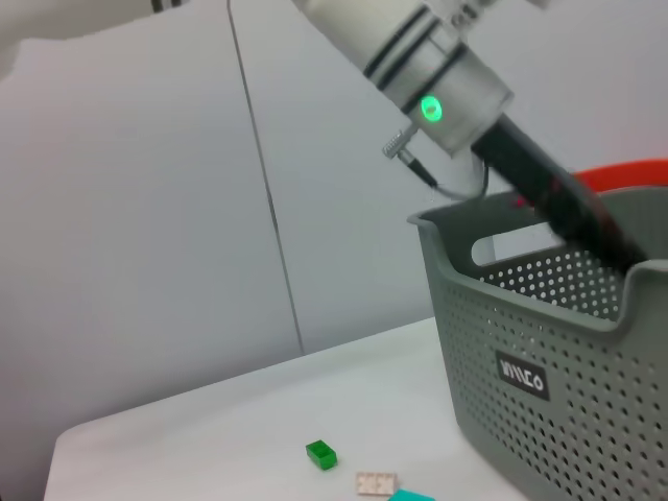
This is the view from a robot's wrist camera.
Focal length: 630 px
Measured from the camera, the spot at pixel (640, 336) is 30.3 centimeters away.
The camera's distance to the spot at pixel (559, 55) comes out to 74.8 centimeters.
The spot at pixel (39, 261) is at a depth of 77.3 centimeters.
